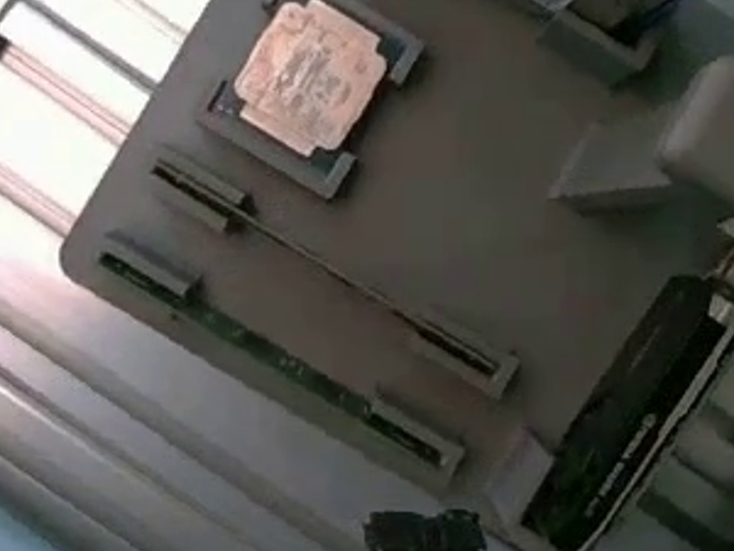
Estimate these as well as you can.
Input: distance camera the processor chip @ [304, 77]
(Unit: millimetres)
Output: 331
Input: Depth estimate for the ram @ [329, 273], please. (Unit: millimetres)
Output: 347
Input: Tell me the distance from the viewpoint to the tray @ [512, 194]. (Unit: millimetres)
Output: 348
Input: How far apart, point to point, are the ram @ [329, 273] and the tray @ [512, 194], in millimetres?
Output: 72
Input: Estimate depth: point [727, 285]. (Unit: millimetres)
Output: 294
Input: Distance of point [370, 62] from the lens, in millimetres?
Output: 332
